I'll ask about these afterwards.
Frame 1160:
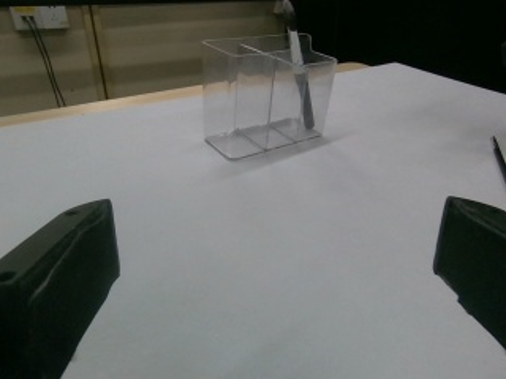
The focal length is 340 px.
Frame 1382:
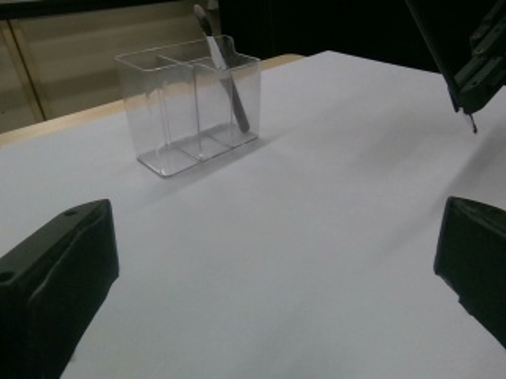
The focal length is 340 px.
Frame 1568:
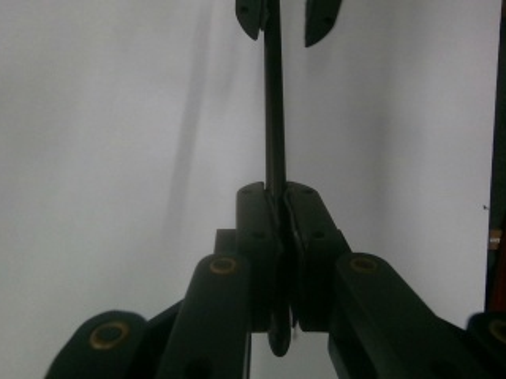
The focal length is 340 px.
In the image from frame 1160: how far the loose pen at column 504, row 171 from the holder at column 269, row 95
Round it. roughly 25 centimetres
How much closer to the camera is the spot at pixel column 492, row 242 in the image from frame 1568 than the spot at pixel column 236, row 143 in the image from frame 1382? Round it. 13 centimetres
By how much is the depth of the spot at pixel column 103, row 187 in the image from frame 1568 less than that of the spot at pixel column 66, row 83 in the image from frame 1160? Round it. 117 centimetres
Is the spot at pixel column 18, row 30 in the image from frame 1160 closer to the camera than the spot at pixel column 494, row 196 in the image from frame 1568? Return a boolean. false
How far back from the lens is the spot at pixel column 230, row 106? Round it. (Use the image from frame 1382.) roughly 33 centimetres
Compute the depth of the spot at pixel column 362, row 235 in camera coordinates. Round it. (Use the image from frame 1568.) roughly 15 centimetres
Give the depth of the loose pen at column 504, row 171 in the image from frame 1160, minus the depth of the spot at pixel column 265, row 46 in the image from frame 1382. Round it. -117 centimetres
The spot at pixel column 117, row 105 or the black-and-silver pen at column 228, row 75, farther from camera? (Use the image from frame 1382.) the spot at pixel column 117, row 105
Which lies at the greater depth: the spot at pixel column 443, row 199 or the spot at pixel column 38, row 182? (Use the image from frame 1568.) the spot at pixel column 443, row 199
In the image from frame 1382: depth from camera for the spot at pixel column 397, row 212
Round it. roughly 28 centimetres
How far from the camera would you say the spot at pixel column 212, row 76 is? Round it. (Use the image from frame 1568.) roughly 16 centimetres
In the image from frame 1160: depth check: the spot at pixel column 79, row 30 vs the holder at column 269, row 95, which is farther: the spot at pixel column 79, row 30
